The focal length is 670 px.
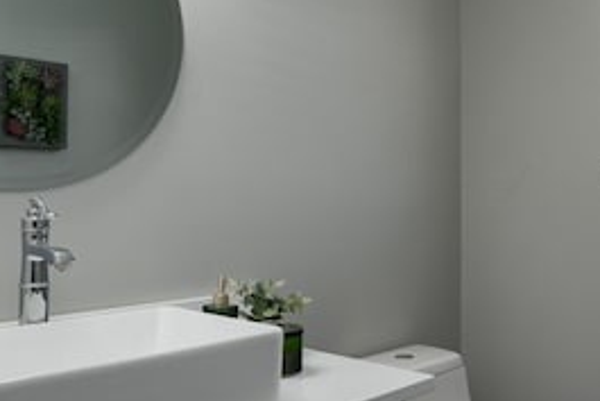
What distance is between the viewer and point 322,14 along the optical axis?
1.89 m

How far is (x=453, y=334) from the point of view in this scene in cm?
234

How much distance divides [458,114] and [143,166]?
125cm

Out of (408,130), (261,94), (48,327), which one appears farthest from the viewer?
(408,130)

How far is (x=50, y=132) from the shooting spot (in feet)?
4.58

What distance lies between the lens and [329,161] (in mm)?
1916

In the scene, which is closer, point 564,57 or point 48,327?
point 48,327

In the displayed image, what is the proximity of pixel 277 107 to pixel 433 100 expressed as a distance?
710mm

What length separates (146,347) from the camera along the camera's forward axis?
1335 millimetres

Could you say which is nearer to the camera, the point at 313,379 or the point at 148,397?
the point at 148,397

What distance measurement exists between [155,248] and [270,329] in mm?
518

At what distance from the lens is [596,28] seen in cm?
196

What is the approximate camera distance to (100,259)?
4.79 feet

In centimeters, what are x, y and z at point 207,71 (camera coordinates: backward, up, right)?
(-163, 31, -21)

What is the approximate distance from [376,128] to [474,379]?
0.98 meters

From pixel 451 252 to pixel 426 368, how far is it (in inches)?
21.0

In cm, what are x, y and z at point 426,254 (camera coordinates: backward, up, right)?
(-223, -18, 43)

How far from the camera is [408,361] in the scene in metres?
1.95

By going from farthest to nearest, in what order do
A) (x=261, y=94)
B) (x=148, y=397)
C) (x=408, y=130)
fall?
1. (x=408, y=130)
2. (x=261, y=94)
3. (x=148, y=397)

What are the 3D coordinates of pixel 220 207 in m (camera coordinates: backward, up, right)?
(-1.66, -0.01, -0.18)

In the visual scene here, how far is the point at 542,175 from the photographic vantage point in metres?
2.11

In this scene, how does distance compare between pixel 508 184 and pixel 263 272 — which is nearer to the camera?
pixel 263 272

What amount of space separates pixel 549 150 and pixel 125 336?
1422 mm
